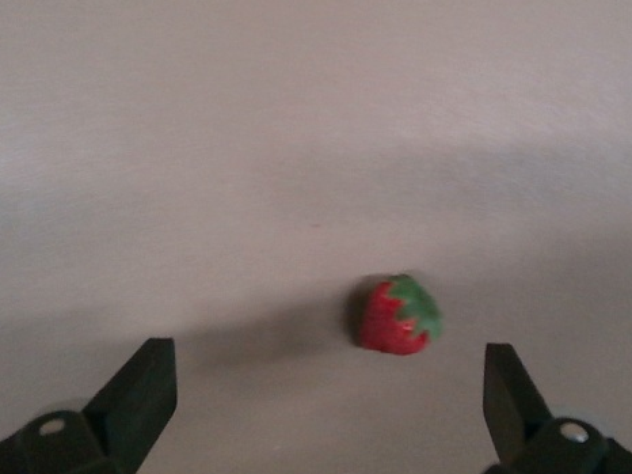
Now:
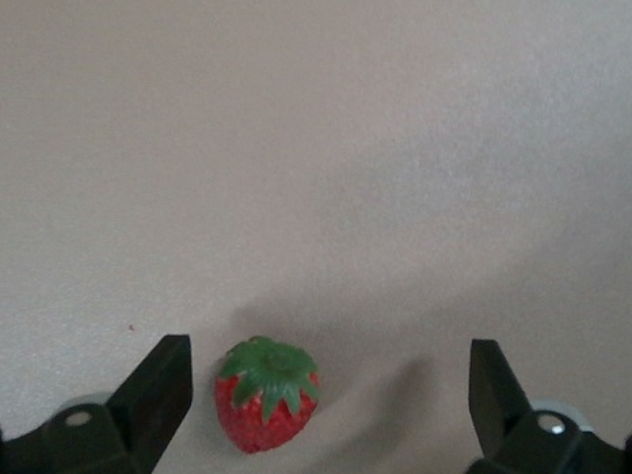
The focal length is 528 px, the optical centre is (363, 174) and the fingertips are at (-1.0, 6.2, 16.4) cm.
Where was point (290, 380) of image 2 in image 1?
[432, 319]
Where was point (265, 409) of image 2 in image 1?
[414, 331]
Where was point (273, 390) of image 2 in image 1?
[422, 321]
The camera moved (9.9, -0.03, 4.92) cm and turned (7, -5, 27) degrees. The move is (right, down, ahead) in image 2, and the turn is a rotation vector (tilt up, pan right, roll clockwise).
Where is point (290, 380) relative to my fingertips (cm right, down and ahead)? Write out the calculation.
In image 1: (432, 319)
Lens distortion: small
With the camera's turn undone = (432, 319) rotated by (-7, 5, -27) degrees = (559, 331)
Parallax in x = 559 - 290 = 269 px
Pixels from centre = 559 - 363 = 196 px
Depth = (focal length * move right - pixels from centre * move ahead) / parallax = (528 * 9.9 - 196 * 4.92) / 269 = (5227.2 - 964.32) / 269 = 4262.88 / 269 = 15.8 cm
Right of the camera = (x - centre x) * depth / focal length = (290 - 363) * 15.8 / 528 = -2.2 cm
Down from the camera = (y - centre y) * depth / focal length = (380 - 174) * 15.8 / 528 = 6.2 cm
From the fingertips = (right, down, depth) - fingertips = (-2.2, 6.2, 15.8) - (-1.0, 6.2, 16.4) = (-1.2, 0.0, -0.6) cm
Between the fingers? yes
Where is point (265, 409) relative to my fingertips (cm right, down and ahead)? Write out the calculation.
In image 1: (414, 331)
Lens distortion: small
With the camera's turn undone = (414, 331) rotated by (-7, 5, -27) degrees = (548, 351)
Parallax in x = 548 - 265 = 283 px
Pixels from centre = 548 - 363 = 185 px
Depth = (focal length * move right - pixels from centre * move ahead) / parallax = (528 * 9.9 - 185 * 4.92) / 283 = (5227.2 - 910.2) / 283 = 4317 / 283 = 15.3 cm
Right of the camera = (x - centre x) * depth / focal length = (265 - 363) * 15.3 / 528 = -2.8 cm
Down from the camera = (y - centre y) * depth / focal length = (409 - 174) * 15.3 / 528 = 6.8 cm
From the fingertips = (right, down, depth) - fingertips = (-2.8, 6.8, 15.3) - (-1.0, 6.2, 16.4) = (-1.8, 0.6, -1.1) cm
Between the fingers? yes
